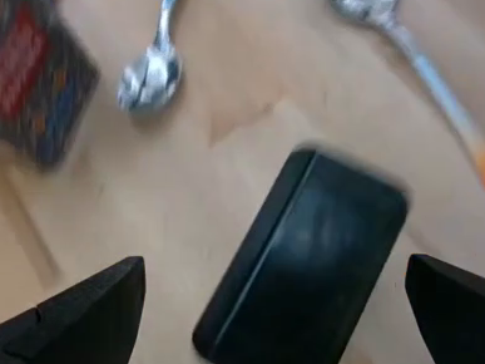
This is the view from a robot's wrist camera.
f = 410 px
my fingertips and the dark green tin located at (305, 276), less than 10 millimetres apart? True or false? false
